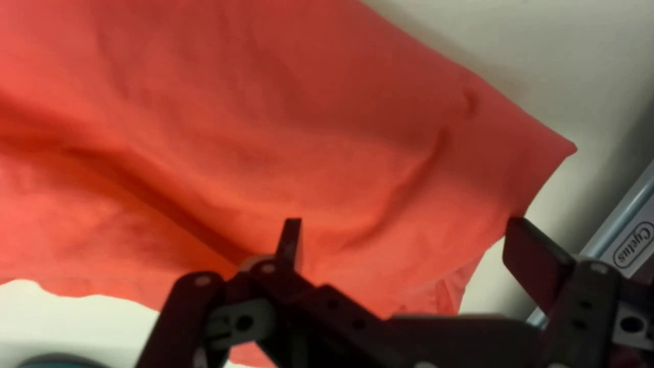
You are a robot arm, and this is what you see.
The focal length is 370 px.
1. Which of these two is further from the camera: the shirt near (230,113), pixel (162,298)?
Pixel (162,298).
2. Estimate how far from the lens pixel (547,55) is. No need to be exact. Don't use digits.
Seventeen centimetres.
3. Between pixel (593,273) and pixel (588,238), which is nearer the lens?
Pixel (593,273).
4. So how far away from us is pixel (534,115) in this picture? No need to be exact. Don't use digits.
Nineteen centimetres.
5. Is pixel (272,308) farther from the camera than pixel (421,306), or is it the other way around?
Pixel (421,306).
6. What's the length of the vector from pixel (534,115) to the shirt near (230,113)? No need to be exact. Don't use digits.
Fifteen centimetres.
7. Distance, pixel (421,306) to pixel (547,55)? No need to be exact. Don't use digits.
Sixteen centimetres.
